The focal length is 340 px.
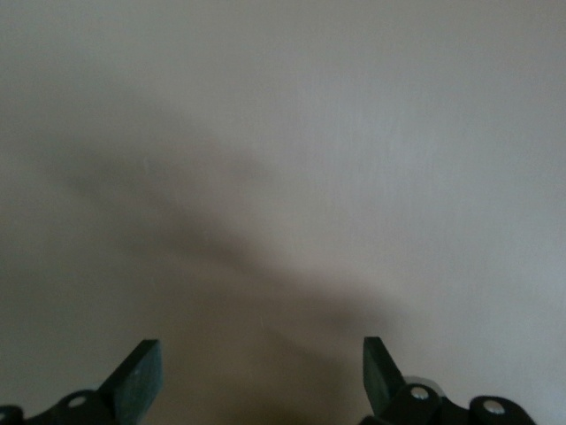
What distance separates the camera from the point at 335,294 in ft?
0.852

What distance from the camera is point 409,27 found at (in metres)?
0.221

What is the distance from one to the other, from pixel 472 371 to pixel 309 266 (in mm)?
170

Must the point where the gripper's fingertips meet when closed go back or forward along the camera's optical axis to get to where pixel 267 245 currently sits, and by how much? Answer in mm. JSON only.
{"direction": "forward", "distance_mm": 83}

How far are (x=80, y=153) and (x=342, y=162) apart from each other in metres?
0.175

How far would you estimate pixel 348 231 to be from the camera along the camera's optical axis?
24.9cm

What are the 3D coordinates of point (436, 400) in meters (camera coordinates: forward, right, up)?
(0.101, 0.045, -0.055)

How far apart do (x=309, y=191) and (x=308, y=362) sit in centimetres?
13.7

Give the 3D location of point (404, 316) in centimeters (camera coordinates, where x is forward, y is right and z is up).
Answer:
(26.8, 9.3, -7.9)

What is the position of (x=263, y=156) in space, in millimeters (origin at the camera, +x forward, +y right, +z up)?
(233, -15, 41)

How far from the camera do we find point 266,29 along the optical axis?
215mm

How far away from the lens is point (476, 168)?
0.806 feet

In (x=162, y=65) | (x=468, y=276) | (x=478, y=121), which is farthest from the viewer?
(x=468, y=276)

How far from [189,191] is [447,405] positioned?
0.189 m

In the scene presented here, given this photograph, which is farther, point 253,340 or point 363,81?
point 253,340

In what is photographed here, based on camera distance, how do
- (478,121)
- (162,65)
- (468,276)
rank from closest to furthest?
(162,65), (478,121), (468,276)

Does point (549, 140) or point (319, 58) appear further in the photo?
point (549, 140)

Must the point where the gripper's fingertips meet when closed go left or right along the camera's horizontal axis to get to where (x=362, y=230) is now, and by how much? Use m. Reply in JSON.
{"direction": "right", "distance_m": 0.066}

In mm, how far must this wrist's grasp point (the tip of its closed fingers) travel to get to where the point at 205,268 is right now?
99

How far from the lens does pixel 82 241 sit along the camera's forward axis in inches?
9.31

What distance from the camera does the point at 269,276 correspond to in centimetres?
25.2

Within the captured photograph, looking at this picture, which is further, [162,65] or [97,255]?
[97,255]

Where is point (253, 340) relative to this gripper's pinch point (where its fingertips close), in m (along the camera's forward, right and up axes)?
(0.099, -0.015, -0.033)

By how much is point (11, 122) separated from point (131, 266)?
4.64 inches

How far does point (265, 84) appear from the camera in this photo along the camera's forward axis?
222 millimetres

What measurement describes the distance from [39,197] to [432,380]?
32.9 centimetres

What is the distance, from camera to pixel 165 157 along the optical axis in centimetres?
22.8
